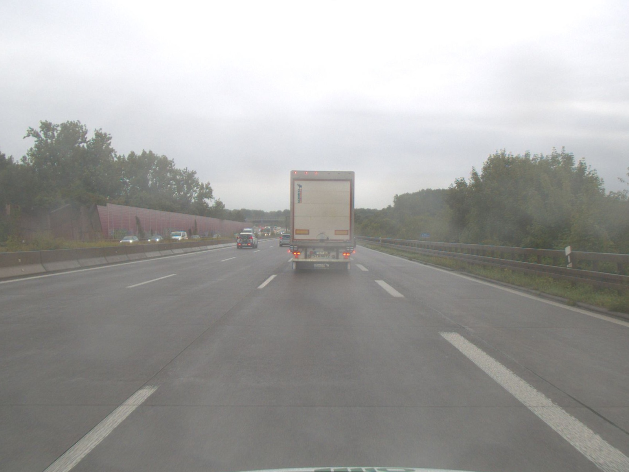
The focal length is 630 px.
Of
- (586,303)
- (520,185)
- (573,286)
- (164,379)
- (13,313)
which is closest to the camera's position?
(164,379)

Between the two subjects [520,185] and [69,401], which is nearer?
[69,401]

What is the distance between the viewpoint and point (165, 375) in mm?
6894

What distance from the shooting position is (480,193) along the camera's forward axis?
43.1 meters

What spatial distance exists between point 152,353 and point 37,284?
1224 centimetres

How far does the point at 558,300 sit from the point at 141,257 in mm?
26916

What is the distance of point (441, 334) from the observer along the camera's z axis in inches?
395

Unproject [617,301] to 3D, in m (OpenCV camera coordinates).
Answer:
(6.24, 1.30, 12.94)

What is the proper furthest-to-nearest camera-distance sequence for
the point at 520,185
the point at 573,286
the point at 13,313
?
the point at 520,185 > the point at 573,286 > the point at 13,313

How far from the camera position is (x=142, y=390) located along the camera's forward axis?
627 cm

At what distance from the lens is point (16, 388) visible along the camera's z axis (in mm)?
6303

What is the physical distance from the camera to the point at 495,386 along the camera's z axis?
6.52m

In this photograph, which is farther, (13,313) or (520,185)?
(520,185)

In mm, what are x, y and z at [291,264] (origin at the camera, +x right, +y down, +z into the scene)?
(-899, 1058, 24665)

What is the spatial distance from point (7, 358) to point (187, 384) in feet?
8.95

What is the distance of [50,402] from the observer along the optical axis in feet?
18.7

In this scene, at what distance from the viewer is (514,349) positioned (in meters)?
8.52

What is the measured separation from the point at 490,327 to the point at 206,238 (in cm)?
5241

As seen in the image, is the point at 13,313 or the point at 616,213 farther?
the point at 616,213

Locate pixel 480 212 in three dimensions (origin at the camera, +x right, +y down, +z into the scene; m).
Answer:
(11.28, -1.50, 42.67)

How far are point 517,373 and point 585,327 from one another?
4.36 meters

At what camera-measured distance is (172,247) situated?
4492 cm

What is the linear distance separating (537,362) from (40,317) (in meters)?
8.61
